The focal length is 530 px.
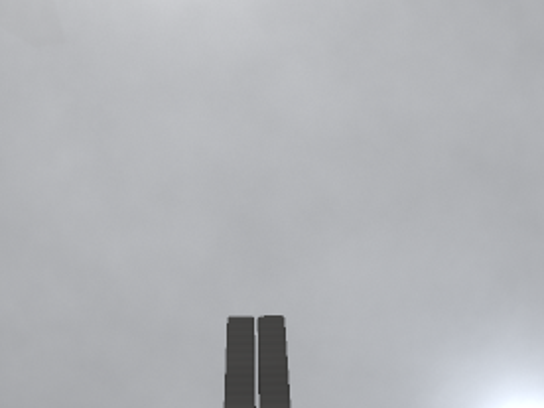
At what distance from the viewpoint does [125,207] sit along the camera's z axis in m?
0.212

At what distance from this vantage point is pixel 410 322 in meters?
0.226

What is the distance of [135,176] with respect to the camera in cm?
21.0

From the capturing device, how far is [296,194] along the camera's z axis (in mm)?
214

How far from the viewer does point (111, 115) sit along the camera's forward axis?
0.205 meters

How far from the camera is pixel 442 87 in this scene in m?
0.208

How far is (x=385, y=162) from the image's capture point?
0.698 ft
